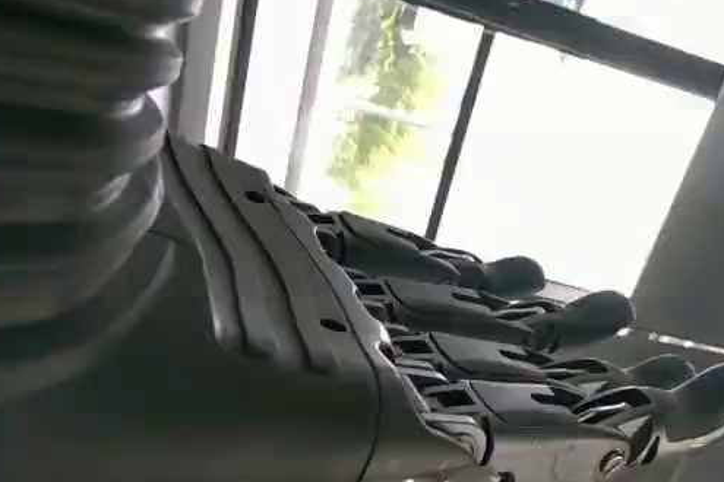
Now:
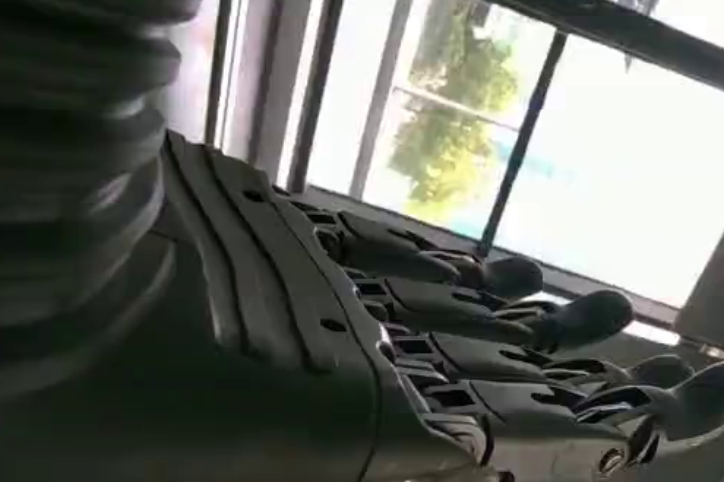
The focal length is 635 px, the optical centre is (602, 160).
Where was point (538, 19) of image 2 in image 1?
[466, 20]
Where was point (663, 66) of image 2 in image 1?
[595, 61]
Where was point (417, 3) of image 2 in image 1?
[338, 9]
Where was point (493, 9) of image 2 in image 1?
[420, 12]
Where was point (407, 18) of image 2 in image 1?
[328, 25]
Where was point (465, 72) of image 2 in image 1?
[397, 78]
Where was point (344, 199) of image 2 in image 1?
hidden
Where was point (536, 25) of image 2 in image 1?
[463, 26]
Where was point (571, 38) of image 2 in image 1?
[498, 37]
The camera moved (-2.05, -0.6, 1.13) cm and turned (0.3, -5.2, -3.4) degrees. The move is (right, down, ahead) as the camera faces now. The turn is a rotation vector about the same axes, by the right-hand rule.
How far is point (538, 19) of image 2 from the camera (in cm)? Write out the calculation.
Same point in image 1: (466, 20)
Lens distortion: small
With the camera's turn undone = (466, 20) rotated by (-0.3, 5.2, 3.4) degrees = (534, 19)
Shift in x = 534 − 538 = -4 px, too small to triangulate
Estimated depth ≈ 263.0 cm
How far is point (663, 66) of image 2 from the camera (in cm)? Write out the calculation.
Same point in image 1: (595, 61)
Lens distortion: small
With the camera's turn undone = (595, 61) rotated by (-0.3, 5.2, 3.4) degrees = (659, 66)
Shift in x = 659 − 663 = -4 px, too small to triangulate
Estimated depth ≈ 268.6 cm
